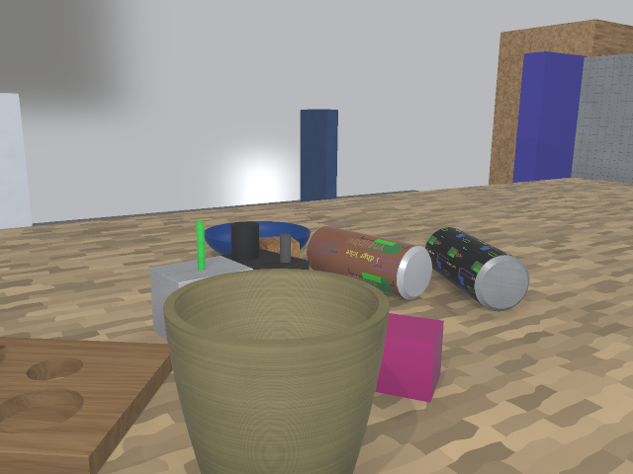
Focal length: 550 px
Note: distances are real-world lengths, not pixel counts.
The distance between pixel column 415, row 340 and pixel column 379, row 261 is 19.3 cm.
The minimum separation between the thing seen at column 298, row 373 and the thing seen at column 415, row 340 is 4.9 cm.
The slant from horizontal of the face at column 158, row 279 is 89 deg.
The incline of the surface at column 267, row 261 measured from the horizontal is 0 deg.
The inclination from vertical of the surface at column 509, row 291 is 0 deg.
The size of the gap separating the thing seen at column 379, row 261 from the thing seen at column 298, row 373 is 21.4 cm.
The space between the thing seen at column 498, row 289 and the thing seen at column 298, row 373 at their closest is 23.0 cm.
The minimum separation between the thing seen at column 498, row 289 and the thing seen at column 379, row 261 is 1.9 cm.
